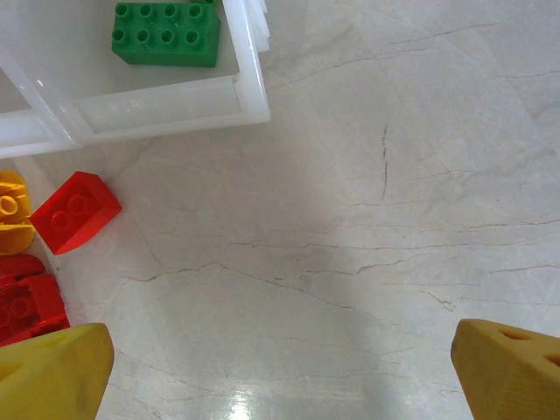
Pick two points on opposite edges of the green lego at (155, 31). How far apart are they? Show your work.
Real size ≈ 6.6 cm
Edges: (113, 30), (219, 34)
Size in the image = √((219 − 113)² + (34 − 30)²) = 106 px
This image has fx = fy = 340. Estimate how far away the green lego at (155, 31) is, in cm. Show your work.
Distance = focal length × real size / size in the image = 340 × 6.6 / 106 = 21.2 cm
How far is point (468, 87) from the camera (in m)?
0.201
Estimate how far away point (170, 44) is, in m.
0.208
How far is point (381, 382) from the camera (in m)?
0.205
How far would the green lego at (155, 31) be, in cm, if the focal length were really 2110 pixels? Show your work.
Distance = focal length × real size / size in the image = 2110 × 6.6 / 106 = 131.4 cm
